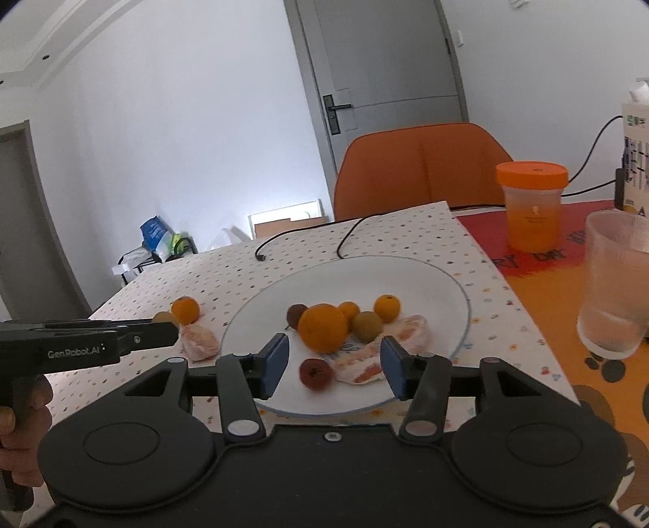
From the camera's viewpoint, should the orange located at <323, 325> be moved right or left to close the sideways gap to the pinkish peeled segment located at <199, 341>? Left.
In a mirror-image copy of this picture, where would the pinkish peeled segment be relative to the orange located at <323, 325>: left or right? Right.
If the white plate located at <426, 290> were pushed to the right in the image, would it end up nearer the photo's centre? No.
